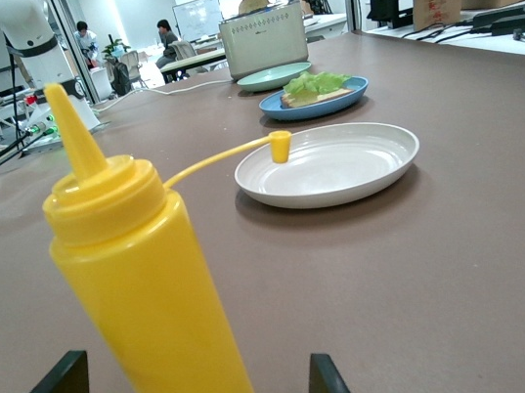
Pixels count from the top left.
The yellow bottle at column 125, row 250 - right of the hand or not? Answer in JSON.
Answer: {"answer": false}
